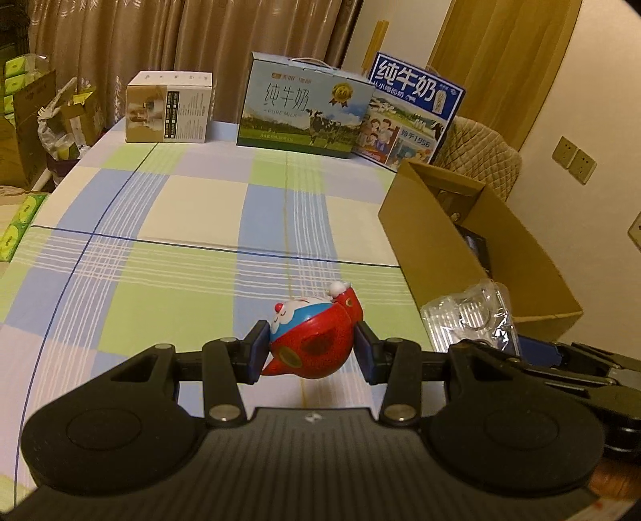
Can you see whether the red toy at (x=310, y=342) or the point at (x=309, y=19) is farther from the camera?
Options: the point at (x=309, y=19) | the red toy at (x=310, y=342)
the point at (x=309, y=19)
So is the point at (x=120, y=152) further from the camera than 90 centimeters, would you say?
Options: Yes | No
No
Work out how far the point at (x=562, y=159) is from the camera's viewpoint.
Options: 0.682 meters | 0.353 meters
0.682 meters
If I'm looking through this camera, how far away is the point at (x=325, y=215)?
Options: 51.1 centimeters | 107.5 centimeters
51.1 centimeters
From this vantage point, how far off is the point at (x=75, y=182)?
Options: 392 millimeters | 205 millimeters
392 millimeters
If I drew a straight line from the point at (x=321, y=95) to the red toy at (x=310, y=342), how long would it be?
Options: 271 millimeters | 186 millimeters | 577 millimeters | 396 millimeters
577 millimeters
